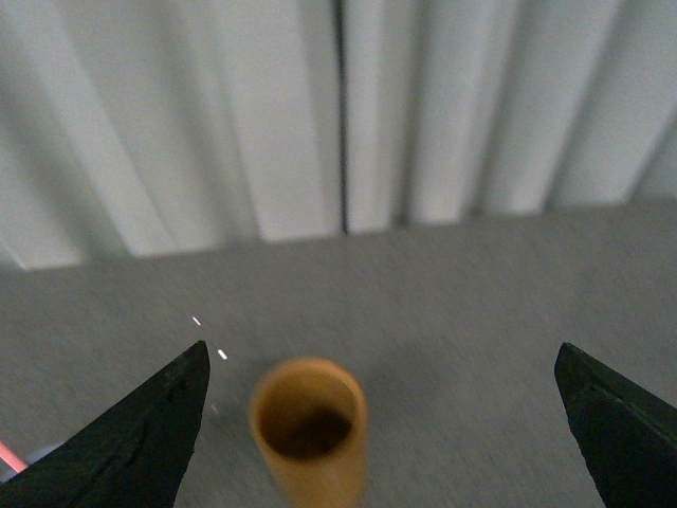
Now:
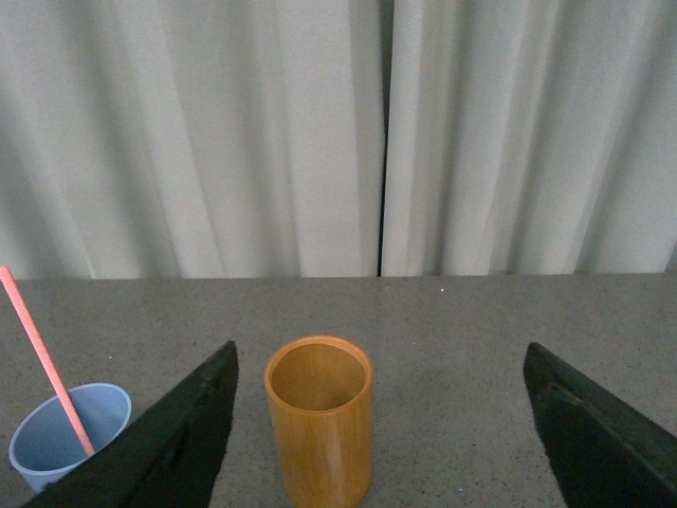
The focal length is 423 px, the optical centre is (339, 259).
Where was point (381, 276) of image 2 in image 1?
[348, 233]
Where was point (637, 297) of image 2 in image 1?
[602, 232]
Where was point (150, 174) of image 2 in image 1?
[64, 146]
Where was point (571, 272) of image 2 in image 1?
[539, 209]
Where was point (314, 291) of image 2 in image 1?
[278, 258]
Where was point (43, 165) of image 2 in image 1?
out of view
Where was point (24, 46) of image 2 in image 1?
out of view
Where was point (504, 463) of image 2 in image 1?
[489, 437]
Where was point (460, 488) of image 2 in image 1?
[451, 470]
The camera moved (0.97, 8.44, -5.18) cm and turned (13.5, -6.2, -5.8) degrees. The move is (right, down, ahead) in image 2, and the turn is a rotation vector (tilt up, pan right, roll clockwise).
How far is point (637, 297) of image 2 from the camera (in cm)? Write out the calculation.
Match in image 1: (602, 232)
Lens distortion: small
With the camera's turn undone = (602, 232) rotated by (-13.5, 6.2, 5.8) degrees = (673, 366)
Parallax in y = 366 - 297 = 69 px
Pixels from centre = 366 - 259 = 107 px
Depth = (focal length × move down - pixels from centre × move ahead) / parallax = (423 × 8.44 - 107 × (-5.18)) / 69 = (3570.12 - (-554.26)) / 69 = 4124.38 / 69 = 59.8 cm
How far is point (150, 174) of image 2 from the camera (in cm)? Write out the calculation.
Match in image 1: (64, 146)
Lens distortion: small
With the camera's turn undone = (64, 146) rotated by (-13.5, 6.2, 5.8) degrees = (141, 229)
Parallax in y = 229 - 174 = 55 px
Pixels from centre = 229 - 259 = -30 px
Depth = (focal length × move down - pixels from centre × move ahead) / parallax = (423 × 8.44 - (-30) × (-5.18)) / 55 = (3570.12 - 155.4) / 55 = 3414.72 / 55 = 62.1 cm
